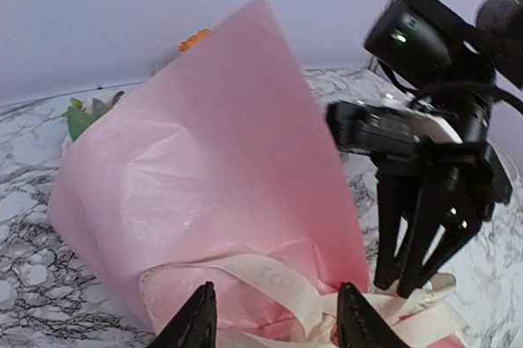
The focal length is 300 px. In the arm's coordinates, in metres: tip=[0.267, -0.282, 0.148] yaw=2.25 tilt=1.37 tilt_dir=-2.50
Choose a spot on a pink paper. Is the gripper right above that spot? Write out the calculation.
Pink paper: pixel (212, 164)
Spot straight below the gripper: below the image
Error right in the image ≈ -0.035 m
Error up in the image ≈ 0.099 m
Image right, in the arm's axes = (cos(yaw), sin(yaw)) = (cos(2.25), sin(2.25)) = (-0.628, 0.778)
Image up, in the arm's axes = (-sin(yaw), cos(yaw)) = (-0.778, -0.628)
Move = error right × image right + error up × image up = -0.035 × (-0.628, 0.778) + 0.099 × (-0.778, -0.628) = (-0.055, -0.089) m
New position = tip + move = (0.267, -0.282) + (-0.055, -0.089) = (0.212, -0.371) m
Distance to move = √((-0.055)² + (-0.089)²) = 0.105 m
Lined up (within 0.02 m)? 0.105 ≥ 0.02, so no
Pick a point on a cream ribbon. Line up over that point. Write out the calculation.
Cream ribbon: pixel (431, 321)
Spot straight below the gripper: below the image
Error right in the image ≈ 0.109 m
Error up in the image ≈ 0.006 m
Image right, in the arm's axes = (cos(yaw), sin(yaw)) = (cos(2.25), sin(2.25)) = (-0.628, 0.778)
Image up, in the arm's axes = (-sin(yaw), cos(yaw)) = (-0.778, -0.628)
Move = error right × image right + error up × image up = 0.109 × (-0.628, 0.778) + 0.006 × (-0.778, -0.628) = (-0.073, 0.081) m
New position = tip + move = (0.267, -0.282) + (-0.073, 0.081) = (0.194, -0.201) m
Distance to move = √((-0.073)² + 0.081²) = 0.109 m
Lined up already (within 0.02 m)? 0.109 ≥ 0.02, so no
